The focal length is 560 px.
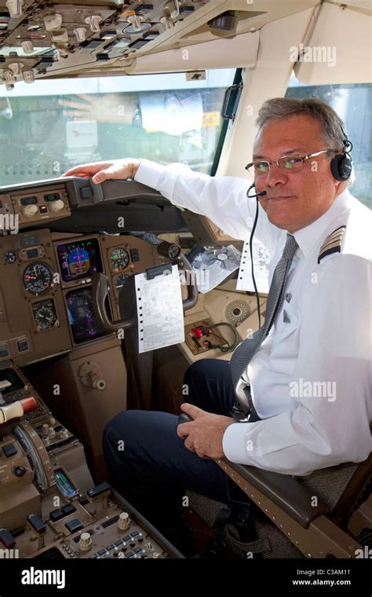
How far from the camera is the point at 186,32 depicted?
2084mm

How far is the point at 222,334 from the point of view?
2980mm

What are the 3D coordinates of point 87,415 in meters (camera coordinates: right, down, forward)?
(-0.45, 0.53, 2.54)

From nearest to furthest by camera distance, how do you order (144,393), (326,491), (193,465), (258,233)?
(326,491) < (193,465) < (258,233) < (144,393)

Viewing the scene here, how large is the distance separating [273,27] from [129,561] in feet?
7.35

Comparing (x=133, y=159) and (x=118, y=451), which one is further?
(x=133, y=159)

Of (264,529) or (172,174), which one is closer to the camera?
(264,529)

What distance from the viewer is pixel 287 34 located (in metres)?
2.49

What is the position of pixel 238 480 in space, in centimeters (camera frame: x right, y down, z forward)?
(14, 49, 152)

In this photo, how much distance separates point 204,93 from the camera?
2.92 meters

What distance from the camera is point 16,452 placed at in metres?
1.96

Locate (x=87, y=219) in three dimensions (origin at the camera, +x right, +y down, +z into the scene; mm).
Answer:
(-440, -352, 2500)

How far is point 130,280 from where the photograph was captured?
2404 mm

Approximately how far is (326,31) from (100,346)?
1.71 meters

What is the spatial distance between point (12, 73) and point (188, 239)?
1.18 meters

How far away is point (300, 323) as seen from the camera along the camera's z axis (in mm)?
1488

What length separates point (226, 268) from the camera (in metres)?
2.81

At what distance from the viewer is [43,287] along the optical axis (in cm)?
244

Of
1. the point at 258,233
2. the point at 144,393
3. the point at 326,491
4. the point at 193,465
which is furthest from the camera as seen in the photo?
the point at 144,393

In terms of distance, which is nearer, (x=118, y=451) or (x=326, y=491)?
(x=326, y=491)

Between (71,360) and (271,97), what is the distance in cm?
164

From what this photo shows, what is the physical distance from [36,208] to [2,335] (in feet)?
1.83

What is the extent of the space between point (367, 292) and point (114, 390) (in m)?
1.55
